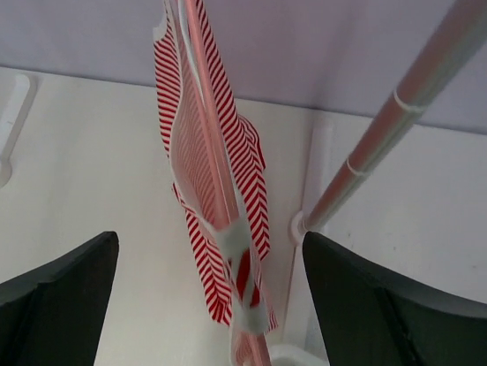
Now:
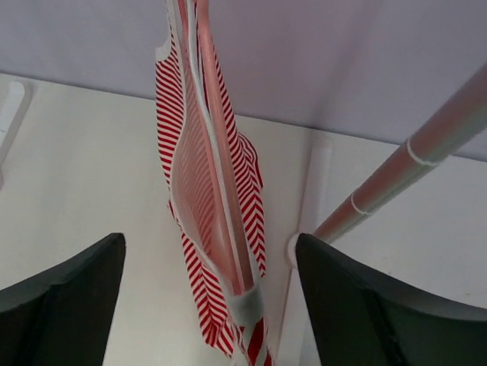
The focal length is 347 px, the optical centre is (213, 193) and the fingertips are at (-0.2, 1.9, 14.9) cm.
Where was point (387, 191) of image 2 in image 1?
[380, 146]
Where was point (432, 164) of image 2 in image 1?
[419, 110]
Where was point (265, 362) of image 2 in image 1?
[253, 293]
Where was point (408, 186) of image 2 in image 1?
[398, 139]
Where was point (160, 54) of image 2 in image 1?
[157, 33]
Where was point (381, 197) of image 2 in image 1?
[375, 154]
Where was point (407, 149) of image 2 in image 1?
[394, 98]
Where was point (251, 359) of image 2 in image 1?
[240, 291]
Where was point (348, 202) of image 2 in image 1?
[345, 165]
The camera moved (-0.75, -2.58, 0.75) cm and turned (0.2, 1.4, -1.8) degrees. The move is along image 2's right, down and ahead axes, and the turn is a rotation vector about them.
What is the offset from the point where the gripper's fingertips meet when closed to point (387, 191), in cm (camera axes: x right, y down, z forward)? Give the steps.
Same point in image 1: (380, 146)
Lens distortion: small
Corrected for the turn = (380, 146) rotated by (-0.2, -1.4, 1.8) degrees = (371, 153)
Shift in y = 153 - 191 = -38 px
Pixels from centre = 153 - 193 = -40 px
Depth = (focal length × move down - pixels from centre × move ahead) / shift = (347 × (-2.58) - (-40) × 0.75) / (-38) = (-895.26 - (-30)) / (-38) = -865.26 / (-38) = 22.8 cm
Right of the camera ≈ 11.6 cm
Down from the camera ≈ -0.2 cm
Offset = (right, down, depth) - fingertips = (11.6, -0.2, 22.8) - (-0.2, 1.9, 14.9) = (11.8, -2.1, 7.9) cm
Would the fingertips close on that exact spot? no
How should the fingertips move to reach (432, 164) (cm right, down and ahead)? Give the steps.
Same point in image 1: (419, 110)
Lens distortion: small
Corrected for the turn = (419, 110) rotated by (-0.2, -1.4, 1.8) degrees = (410, 119)
Shift in y = 119 - 164 = -45 px
Pixels from centre = 119 - 193 = -74 px
Depth = (focal length × move down - pixels from centre × move ahead) / shift = (347 × (-2.58) - (-74) × 0.75) / (-45) = (-895.26 - (-55.5)) / (-45) = -839.76 / (-45) = 18.7 cm
Right of the camera ≈ 12.0 cm
Down from the camera ≈ -1.6 cm
Offset = (right, down, depth) - fingertips = (12.0, -1.6, 18.7) - (-0.2, 1.9, 14.9) = (12.2, -3.5, 3.8) cm
Would the fingertips close on that exact spot? no
